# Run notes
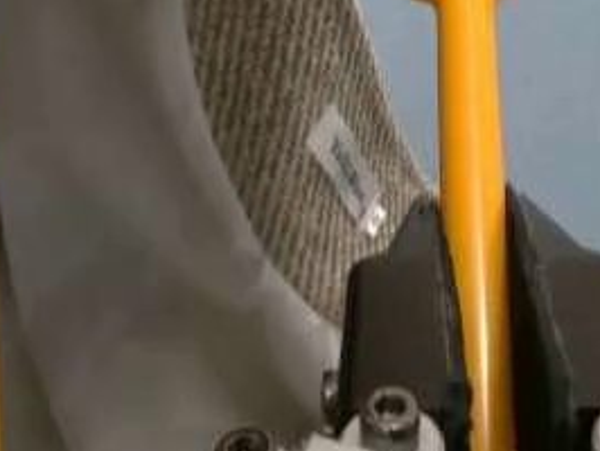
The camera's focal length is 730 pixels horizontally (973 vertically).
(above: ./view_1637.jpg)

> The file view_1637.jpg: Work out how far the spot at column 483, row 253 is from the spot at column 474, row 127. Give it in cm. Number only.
1.9
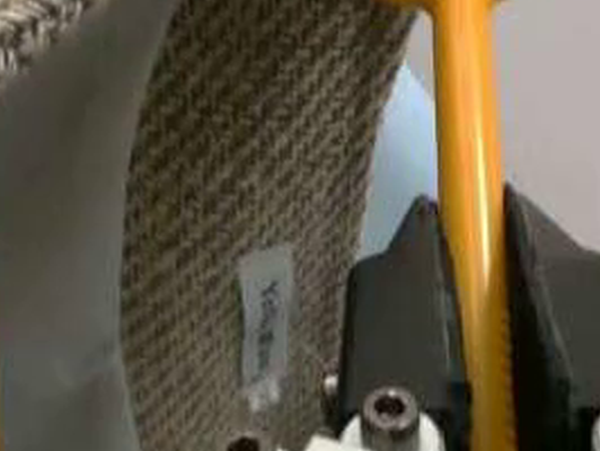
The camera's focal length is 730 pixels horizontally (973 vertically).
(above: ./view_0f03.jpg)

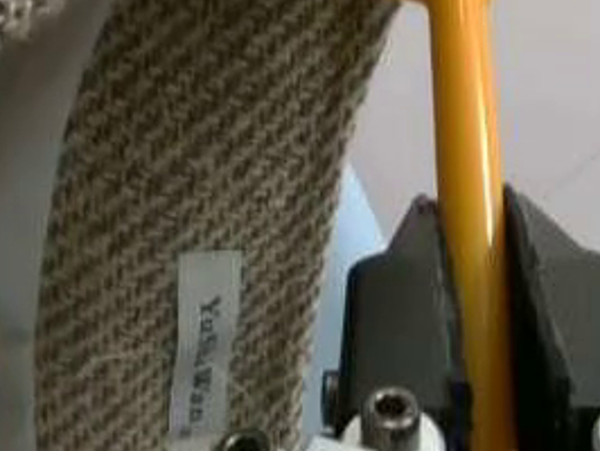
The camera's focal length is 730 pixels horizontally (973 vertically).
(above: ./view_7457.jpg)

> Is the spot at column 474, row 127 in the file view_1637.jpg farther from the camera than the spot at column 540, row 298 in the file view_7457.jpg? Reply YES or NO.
YES
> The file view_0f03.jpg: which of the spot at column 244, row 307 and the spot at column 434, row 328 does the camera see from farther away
spot at column 244, row 307
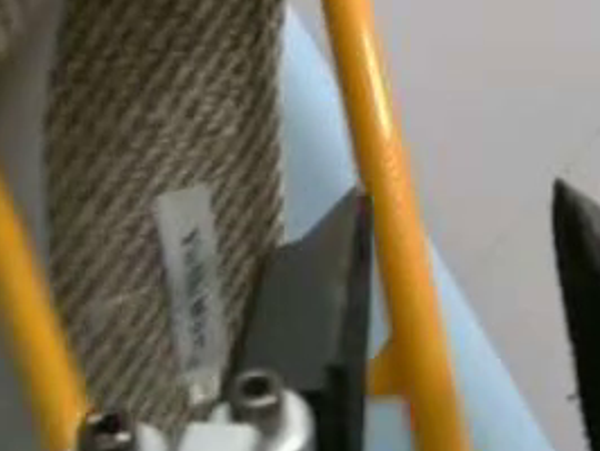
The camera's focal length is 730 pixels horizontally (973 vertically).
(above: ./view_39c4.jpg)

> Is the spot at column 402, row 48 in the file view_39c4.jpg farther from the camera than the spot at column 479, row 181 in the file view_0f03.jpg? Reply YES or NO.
YES
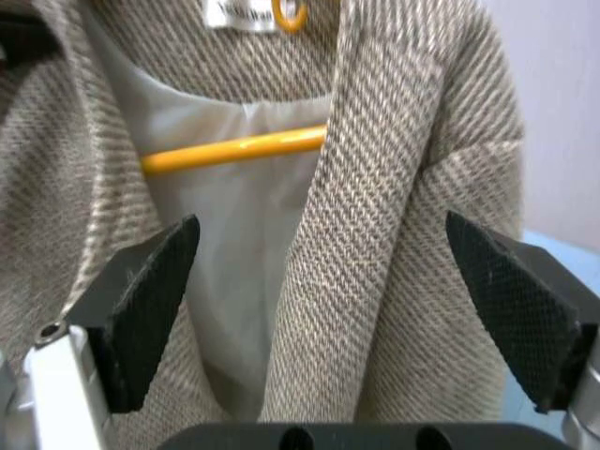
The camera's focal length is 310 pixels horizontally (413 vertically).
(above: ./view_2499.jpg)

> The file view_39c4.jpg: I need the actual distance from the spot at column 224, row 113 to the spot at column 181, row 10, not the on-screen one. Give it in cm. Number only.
1.8
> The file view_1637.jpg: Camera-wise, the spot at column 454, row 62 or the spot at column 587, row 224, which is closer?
spot at column 454, row 62
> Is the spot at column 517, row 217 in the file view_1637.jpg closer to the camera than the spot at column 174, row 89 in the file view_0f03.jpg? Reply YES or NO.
YES
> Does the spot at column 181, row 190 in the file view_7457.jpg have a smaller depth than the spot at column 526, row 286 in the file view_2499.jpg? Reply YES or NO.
NO
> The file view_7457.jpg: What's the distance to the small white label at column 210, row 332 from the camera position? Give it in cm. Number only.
16.4
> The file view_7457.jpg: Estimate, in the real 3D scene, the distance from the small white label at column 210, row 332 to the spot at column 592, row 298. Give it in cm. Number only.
8.8
